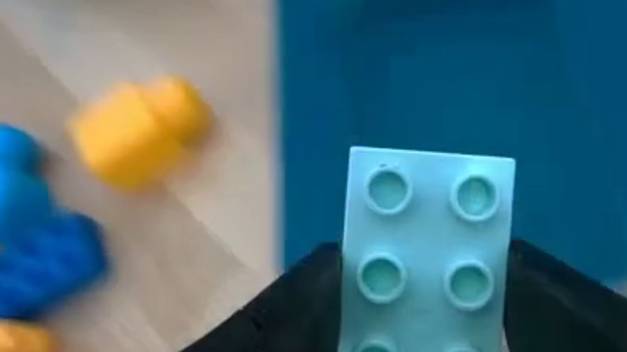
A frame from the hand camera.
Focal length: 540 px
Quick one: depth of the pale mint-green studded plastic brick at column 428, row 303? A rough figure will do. about 10 centimetres
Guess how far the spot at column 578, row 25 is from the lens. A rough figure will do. about 23 centimetres
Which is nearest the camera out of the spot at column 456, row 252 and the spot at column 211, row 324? the spot at column 456, row 252
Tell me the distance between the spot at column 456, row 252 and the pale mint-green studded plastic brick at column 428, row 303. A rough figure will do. about 1 centimetre
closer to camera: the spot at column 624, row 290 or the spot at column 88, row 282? the spot at column 624, row 290
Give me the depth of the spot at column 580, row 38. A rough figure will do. about 23 centimetres
